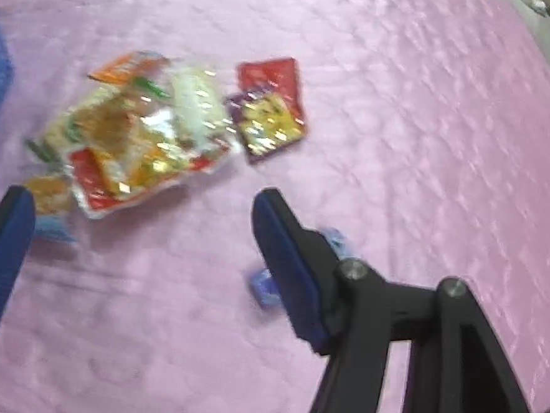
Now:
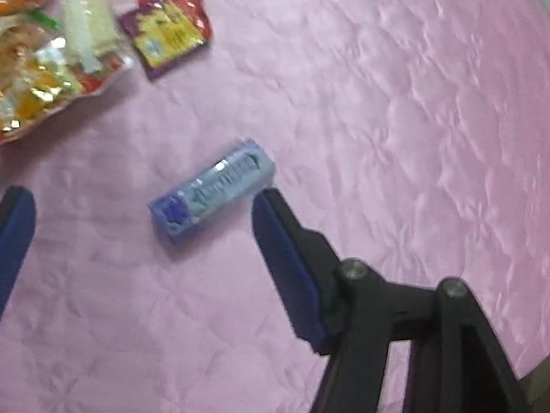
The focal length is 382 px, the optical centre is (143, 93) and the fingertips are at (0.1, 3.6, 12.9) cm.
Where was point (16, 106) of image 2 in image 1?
[128, 172]
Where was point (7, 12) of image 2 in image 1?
[125, 80]
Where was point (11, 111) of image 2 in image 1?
[121, 175]
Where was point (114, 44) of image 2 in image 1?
[223, 127]
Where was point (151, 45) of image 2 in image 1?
[254, 133]
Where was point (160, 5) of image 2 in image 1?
[263, 95]
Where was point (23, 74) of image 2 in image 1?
[136, 142]
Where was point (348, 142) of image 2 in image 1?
[405, 236]
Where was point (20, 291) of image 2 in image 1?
[119, 338]
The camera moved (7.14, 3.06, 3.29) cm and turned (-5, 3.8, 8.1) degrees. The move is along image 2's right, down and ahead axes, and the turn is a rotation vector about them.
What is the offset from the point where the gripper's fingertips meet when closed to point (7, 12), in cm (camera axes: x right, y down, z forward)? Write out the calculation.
Match in image 1: (125, 80)
Lens distortion: too large to triangulate
Estimated depth ≈ 30.3 cm
Right of the camera ≈ -11.5 cm
Down from the camera ≈ -6.8 cm
Offset = (right, down, depth) - fingertips = (-11.5, -6.8, 30.3) - (0.1, 3.6, 12.9) = (-11.6, -10.4, 17.4) cm
Is that point where the fingertips would close? no
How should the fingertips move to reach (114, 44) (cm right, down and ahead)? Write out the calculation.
Match in image 1: (223, 127)
Lens distortion: small
Corrected for the turn = (223, 127) rotated by (5, -3.8, -8.1) degrees = (198, 84)
Disparity in x = 198 - 114 = 84 px
Pixels from centre = 198 - 143 = 55 px
Depth = (focal length * move right - pixels from centre * move ahead) / disparity = (382 * 7.14 - 55 * 3.29) / 84 = (2727.48 - 180.95) / 84 = 2546.53 / 84 = 30.3 cm
Right of the camera = (x - centre x) * depth / focal length = (114 - 143) * 30.3 / 382 = -2.3 cm
Down from the camera = (y - centre y) * depth / focal length = (44 - 93) * 30.3 / 382 = -3.9 cm
Offset = (right, down, depth) - fingertips = (-2.3, -3.9, 30.3) - (0.1, 3.6, 12.9) = (-2.4, -7.5, 17.4) cm
Is that point where the fingertips would close? no
